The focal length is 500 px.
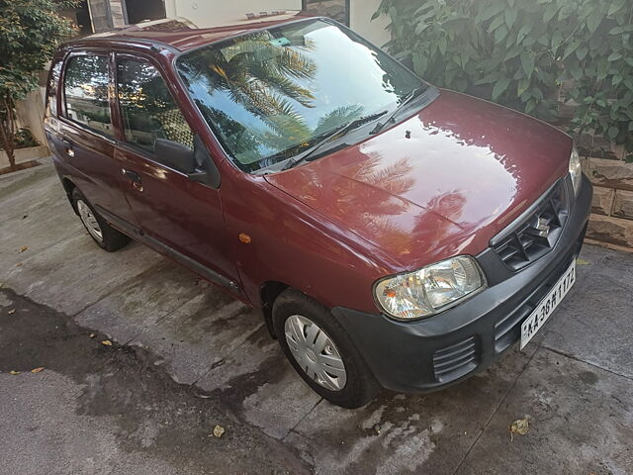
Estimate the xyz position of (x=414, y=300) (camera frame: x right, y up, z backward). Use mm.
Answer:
(399, -255, -2029)

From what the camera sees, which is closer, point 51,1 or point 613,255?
point 613,255

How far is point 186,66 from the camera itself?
2797 mm

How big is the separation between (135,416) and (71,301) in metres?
1.61

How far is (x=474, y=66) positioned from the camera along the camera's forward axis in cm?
392

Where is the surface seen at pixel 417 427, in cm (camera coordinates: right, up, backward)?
(50, -93, -247)

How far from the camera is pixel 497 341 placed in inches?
85.9

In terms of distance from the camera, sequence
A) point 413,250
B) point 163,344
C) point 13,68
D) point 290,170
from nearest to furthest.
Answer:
point 413,250 → point 290,170 → point 163,344 → point 13,68

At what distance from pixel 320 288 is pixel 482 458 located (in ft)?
3.51

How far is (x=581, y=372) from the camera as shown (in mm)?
2631

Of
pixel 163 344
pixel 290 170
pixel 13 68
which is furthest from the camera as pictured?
pixel 13 68

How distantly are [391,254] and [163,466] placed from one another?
5.14 ft

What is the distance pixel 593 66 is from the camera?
11.1 feet

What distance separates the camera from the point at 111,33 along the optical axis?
3.73m

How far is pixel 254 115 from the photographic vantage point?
8.91ft

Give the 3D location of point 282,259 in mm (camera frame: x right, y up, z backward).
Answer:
(-161, -105, -2367)

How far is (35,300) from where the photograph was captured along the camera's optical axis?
412 cm

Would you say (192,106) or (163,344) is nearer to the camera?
(192,106)

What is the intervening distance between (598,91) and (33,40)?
7.73 metres

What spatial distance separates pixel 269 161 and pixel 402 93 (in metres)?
1.12

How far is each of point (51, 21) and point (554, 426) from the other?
867cm

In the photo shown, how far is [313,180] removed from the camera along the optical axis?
2387 mm
